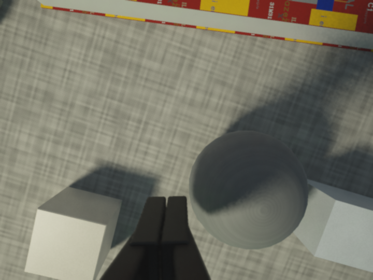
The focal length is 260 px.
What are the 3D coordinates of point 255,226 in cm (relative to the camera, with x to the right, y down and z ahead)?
(3.2, 4.0, 11.9)

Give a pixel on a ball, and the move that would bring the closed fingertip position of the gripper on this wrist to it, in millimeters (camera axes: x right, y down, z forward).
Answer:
(248, 189), offset (37, -13, 3)

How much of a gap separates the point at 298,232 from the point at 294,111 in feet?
0.261

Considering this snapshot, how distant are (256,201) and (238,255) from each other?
3.73 inches

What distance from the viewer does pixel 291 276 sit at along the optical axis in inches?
7.67

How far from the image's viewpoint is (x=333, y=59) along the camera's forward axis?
0.572 feet

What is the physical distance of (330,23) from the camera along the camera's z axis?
13.9 centimetres

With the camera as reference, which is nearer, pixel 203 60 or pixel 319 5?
pixel 319 5

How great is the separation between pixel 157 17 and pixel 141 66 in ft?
0.106

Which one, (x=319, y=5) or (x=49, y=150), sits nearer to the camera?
(x=319, y=5)

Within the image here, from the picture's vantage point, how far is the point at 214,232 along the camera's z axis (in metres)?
0.132

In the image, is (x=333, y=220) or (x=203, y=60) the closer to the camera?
(x=333, y=220)

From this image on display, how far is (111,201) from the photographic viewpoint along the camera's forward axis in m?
0.176

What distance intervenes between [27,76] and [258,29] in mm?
154

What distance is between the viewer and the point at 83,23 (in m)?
0.168

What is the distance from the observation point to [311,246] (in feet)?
0.474

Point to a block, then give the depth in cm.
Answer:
(72, 235), 14.5 cm

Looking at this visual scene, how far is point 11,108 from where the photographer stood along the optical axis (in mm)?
174

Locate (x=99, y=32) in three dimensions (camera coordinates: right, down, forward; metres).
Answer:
(-0.058, -0.071, 0.169)
